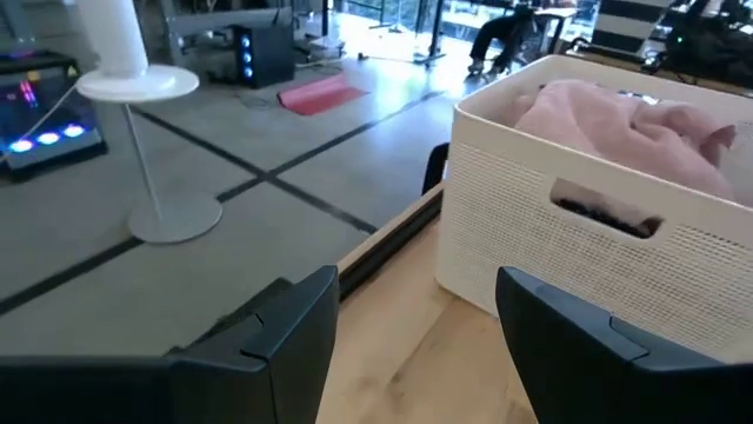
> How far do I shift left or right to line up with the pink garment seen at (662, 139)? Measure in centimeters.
26.0 centimeters to the right.
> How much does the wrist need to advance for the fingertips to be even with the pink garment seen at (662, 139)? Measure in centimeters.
27.0 centimeters.
